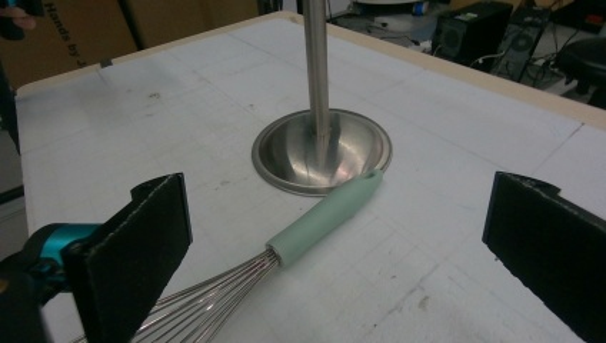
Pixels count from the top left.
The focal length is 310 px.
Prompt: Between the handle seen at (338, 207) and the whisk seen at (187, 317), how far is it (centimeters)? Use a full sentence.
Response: The whisk seen at (187, 317) and the handle seen at (338, 207) sit about 13.1 centimetres from each other.

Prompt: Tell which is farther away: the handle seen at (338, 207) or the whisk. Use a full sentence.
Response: When the handle seen at (338, 207) and the whisk are compared by camera distance, the farther is the handle.

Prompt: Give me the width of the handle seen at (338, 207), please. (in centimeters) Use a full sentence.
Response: In reality, the handle seen at (338, 207) is 2.3 centimetres wide.

